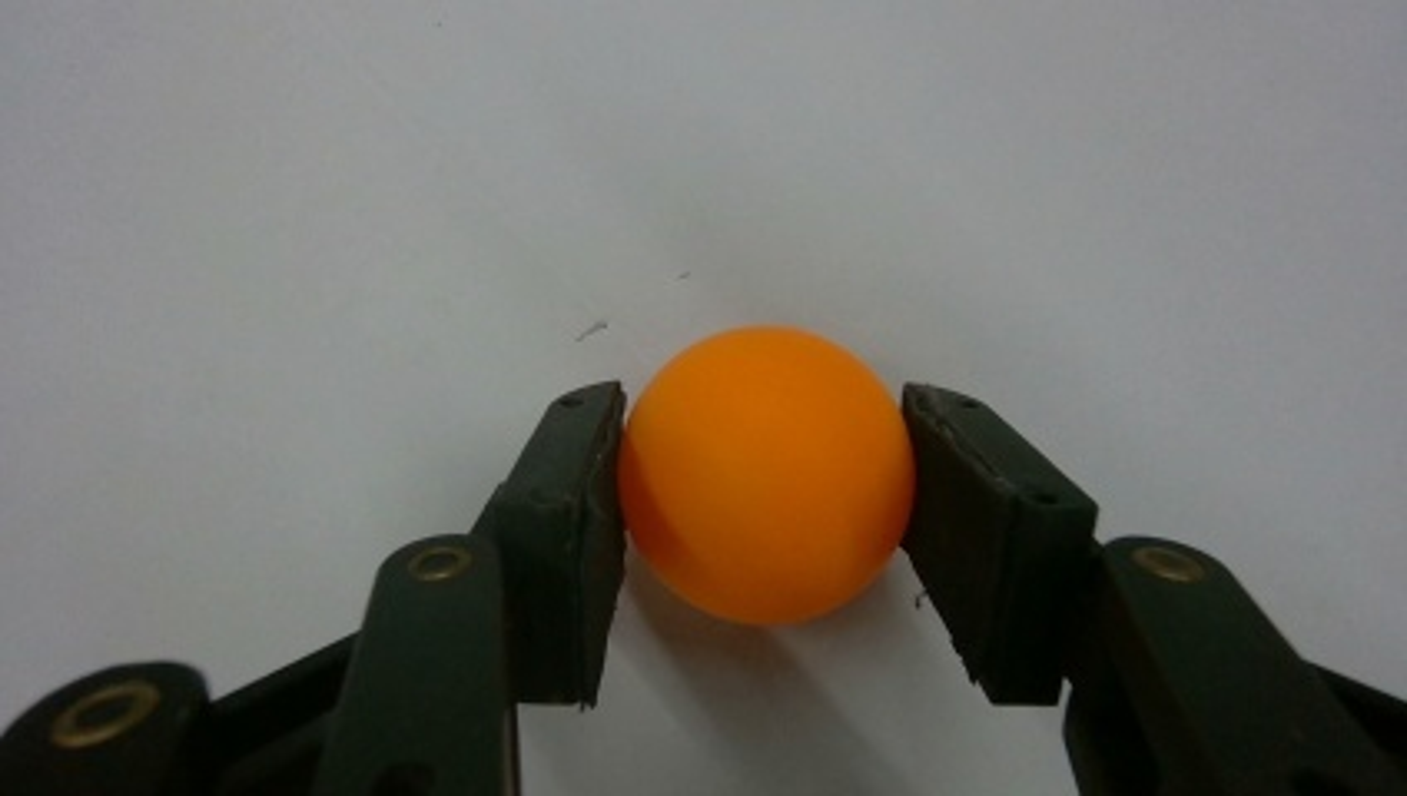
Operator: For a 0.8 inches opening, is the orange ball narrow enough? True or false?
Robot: false
